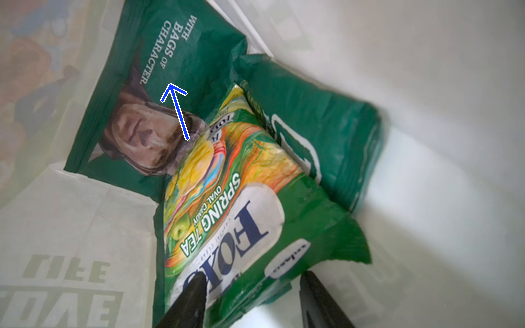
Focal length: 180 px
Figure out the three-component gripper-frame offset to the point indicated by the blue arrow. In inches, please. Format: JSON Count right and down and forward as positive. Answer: {"right_in": -2.7, "down_in": -3.2, "forward_in": 4.5}
